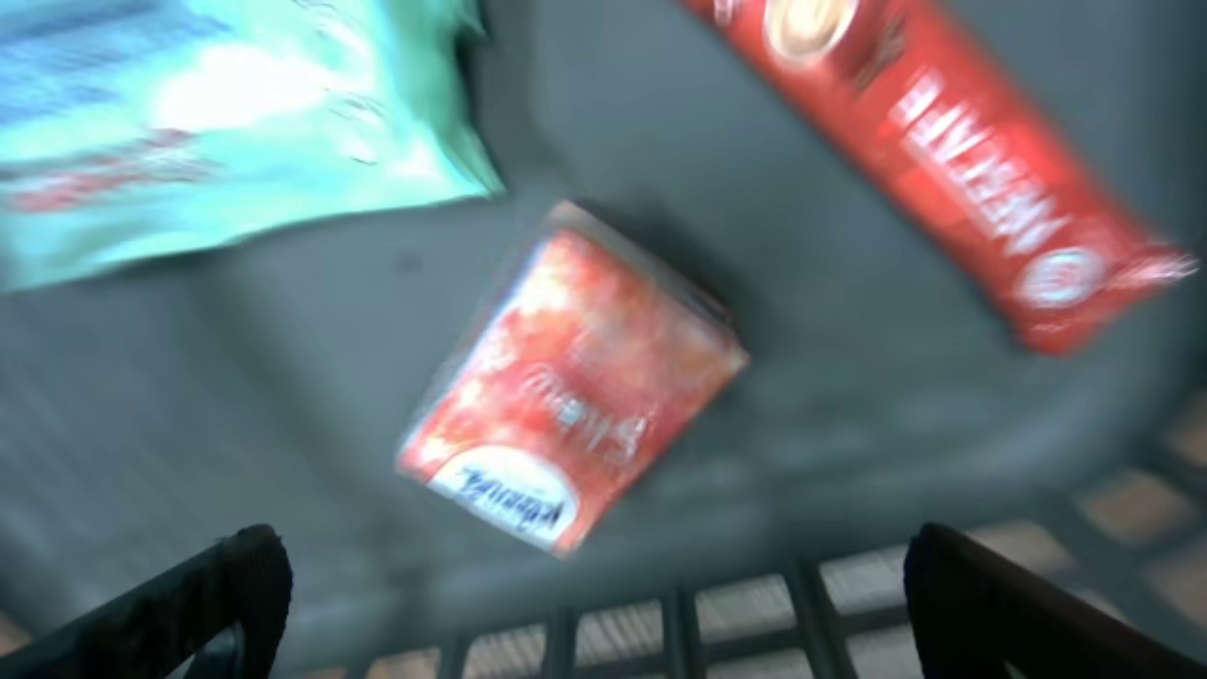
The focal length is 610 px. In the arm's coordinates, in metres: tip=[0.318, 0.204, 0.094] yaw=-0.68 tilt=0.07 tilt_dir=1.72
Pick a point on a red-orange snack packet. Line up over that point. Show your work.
Red-orange snack packet: pixel (606, 355)
Going straight down, the gripper lands at: (611, 404)
Error right in the picture: about -0.002 m
Error up in the picture: about 0.012 m
Picture right, in the arm's axes = (cos(yaw), sin(yaw)) = (cos(-0.68), sin(-0.68)) = (0.778, -0.629)
Picture up, in the arm's axes = (-sin(yaw), cos(yaw)) = (0.629, 0.778)
Move = error right * picture right + error up * picture up = -0.002 * (0.778, -0.629) + 0.012 * (0.629, 0.778) = (0.006, 0.011) m
Goal = tip + move = (0.318, 0.204) + (0.006, 0.011) = (0.324, 0.215) m
Length of the move = sqrt(0.006^2 + 0.011^2) = 0.013 m
Already lined up (within 0.02 m)? 0.013 < 0.02, so yes
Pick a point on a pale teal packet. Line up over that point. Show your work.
Pale teal packet: pixel (215, 121)
Going straight down, the gripper lands at: (611, 404)
Error right in the picture: about -0.080 m
Error up in the picture: about 0.060 m
Picture right, in the arm's axes = (cos(yaw), sin(yaw)) = (cos(-0.68), sin(-0.68)) = (0.778, -0.629)
Picture up, in the arm's axes = (-sin(yaw), cos(yaw)) = (0.629, 0.778)
Move = error right * picture right + error up * picture up = -0.080 * (0.778, -0.629) + 0.060 * (0.629, 0.778) = (-0.025, 0.097) m
Goal = tip + move = (0.318, 0.204) + (-0.025, 0.097) = (0.293, 0.301) m
Length of the move = sqrt((-0.025)^2 + 0.097^2) = 0.100 m
Already lined up (within 0.02 m)? 0.100 >= 0.02, so no
